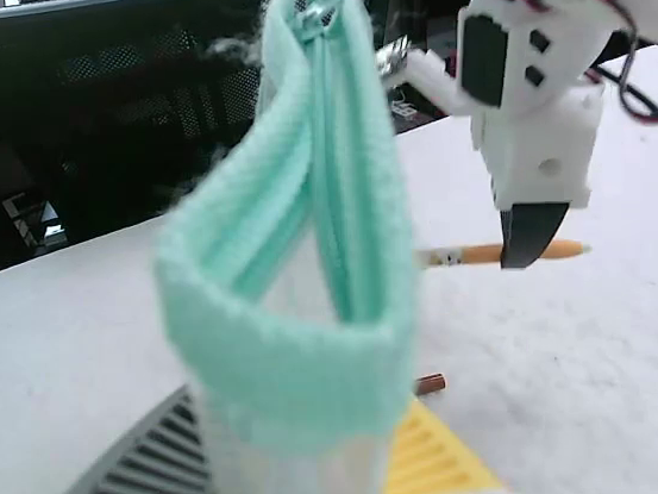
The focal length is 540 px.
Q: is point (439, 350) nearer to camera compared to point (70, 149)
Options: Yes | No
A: Yes
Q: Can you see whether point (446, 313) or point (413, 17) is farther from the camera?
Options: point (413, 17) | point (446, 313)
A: point (413, 17)
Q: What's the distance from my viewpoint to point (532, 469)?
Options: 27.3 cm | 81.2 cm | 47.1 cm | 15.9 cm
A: 27.3 cm
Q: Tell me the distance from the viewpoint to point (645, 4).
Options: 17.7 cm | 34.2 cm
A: 17.7 cm
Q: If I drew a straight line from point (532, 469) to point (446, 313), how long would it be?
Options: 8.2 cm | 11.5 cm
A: 11.5 cm
